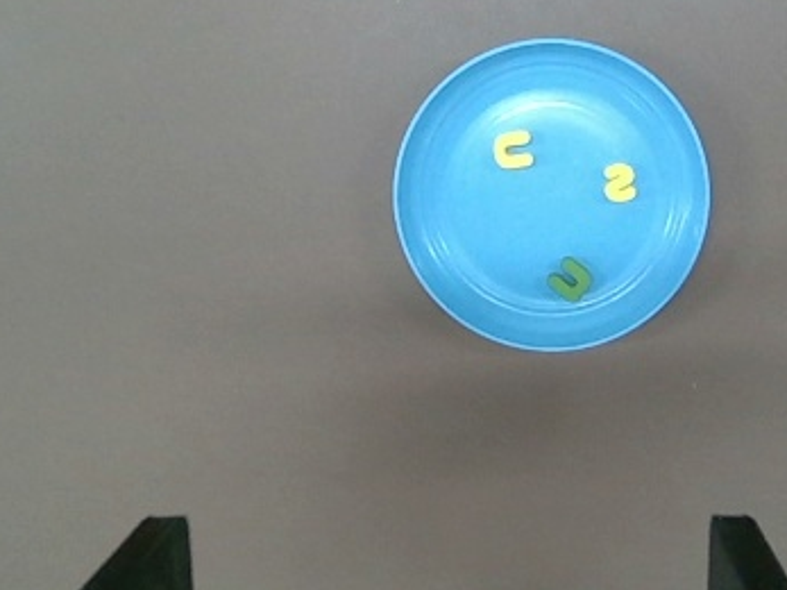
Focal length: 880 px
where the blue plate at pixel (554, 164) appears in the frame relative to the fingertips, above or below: Above.
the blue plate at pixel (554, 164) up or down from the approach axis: Up.
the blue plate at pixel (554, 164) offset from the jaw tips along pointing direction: 40.8 centimeters.
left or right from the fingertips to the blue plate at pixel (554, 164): Right.
